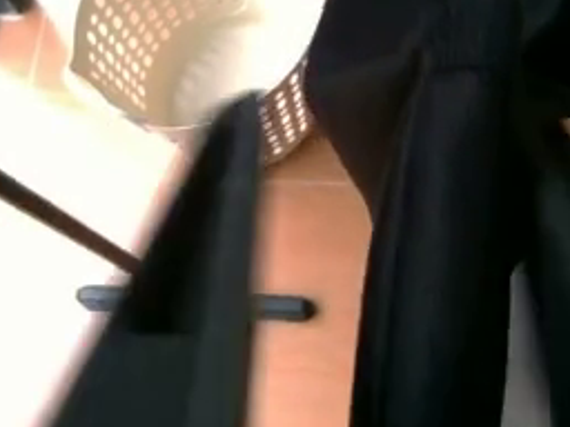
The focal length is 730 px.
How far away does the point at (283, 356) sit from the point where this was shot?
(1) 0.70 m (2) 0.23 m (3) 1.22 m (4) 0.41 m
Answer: 3
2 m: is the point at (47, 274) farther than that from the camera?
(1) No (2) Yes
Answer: 1
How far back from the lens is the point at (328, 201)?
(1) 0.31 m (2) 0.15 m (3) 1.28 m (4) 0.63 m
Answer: 3
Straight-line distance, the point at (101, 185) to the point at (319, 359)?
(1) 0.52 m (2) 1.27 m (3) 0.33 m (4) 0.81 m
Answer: 1
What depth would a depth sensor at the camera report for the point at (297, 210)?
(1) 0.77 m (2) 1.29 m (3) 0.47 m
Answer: 2
